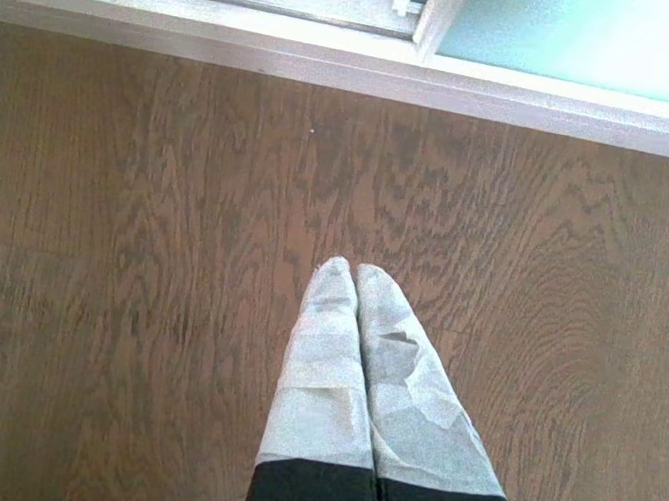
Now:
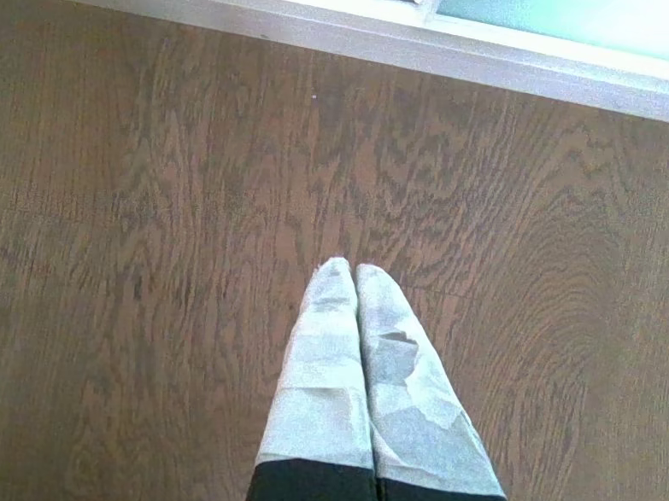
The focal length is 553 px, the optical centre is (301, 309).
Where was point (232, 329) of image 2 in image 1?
[230, 365]
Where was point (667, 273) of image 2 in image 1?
[667, 309]
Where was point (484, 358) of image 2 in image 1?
[482, 393]
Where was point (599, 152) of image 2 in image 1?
[599, 187]
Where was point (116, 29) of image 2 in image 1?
[113, 63]
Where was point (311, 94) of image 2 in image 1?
[309, 128]
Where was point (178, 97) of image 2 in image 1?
[175, 132]
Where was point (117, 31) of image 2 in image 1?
[114, 64]
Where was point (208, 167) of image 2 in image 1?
[205, 202]
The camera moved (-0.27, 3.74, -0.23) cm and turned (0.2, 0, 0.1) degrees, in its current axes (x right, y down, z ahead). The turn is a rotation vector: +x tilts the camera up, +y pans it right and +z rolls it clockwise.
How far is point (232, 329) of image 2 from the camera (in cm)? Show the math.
Same point in image 1: (230, 365)
Lens distortion: small
Corrected for the turn = (230, 365) rotated by (-0.2, 0, -0.1) degrees = (230, 367)
Disparity in y = 367 - 329 = 38 px
Pixels from centre = 367 - 309 = 58 px
Depth = (focal length · move down - pixels from centre · move ahead) / disparity = (553 · 3.74 - 58 · (-0.23)) / 38 = (2068.22 - (-13.34)) / 38 = 2081.56 / 38 = 54.8 cm
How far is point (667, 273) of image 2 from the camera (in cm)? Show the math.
Same point in image 1: (667, 309)
Lens distortion: small
Corrected for the turn = (667, 309) rotated by (-0.2, 0, -0.1) degrees = (667, 310)
Disparity in y = 310 - 273 = 37 px
Pixels from centre = 310 - 309 = 1 px
Depth = (focal length · move down - pixels from centre · move ahead) / disparity = (553 · 3.74 - 1 · (-0.23)) / 37 = (2068.22 - (-0.23)) / 37 = 2068.45 / 37 = 55.9 cm
